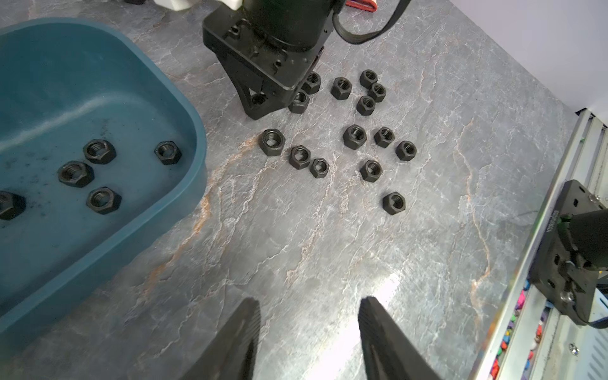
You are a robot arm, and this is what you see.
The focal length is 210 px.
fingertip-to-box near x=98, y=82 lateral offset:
left: 184 millimeters
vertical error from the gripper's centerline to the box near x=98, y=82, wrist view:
up: 80 millimeters
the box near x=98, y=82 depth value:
188 millimeters
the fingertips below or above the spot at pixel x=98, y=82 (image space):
below
